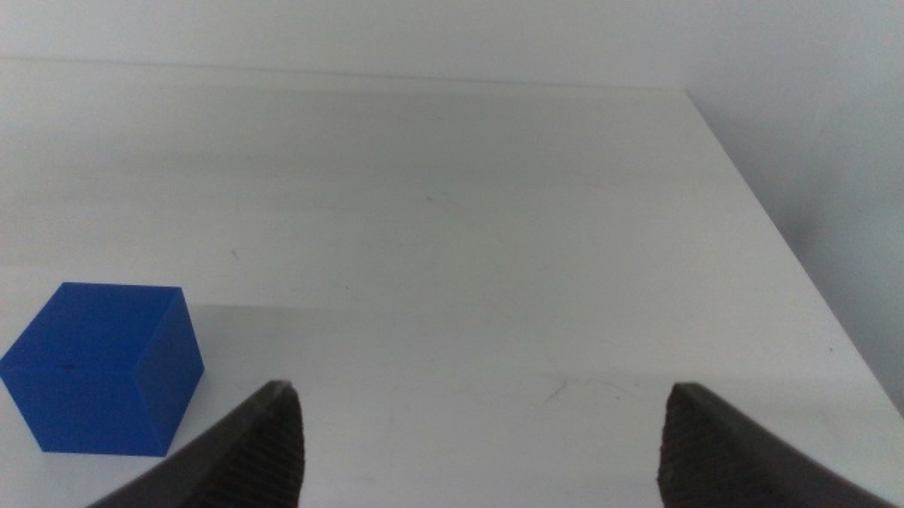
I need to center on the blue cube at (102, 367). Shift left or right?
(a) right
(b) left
b
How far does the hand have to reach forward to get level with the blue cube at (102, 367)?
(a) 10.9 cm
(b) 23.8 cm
a
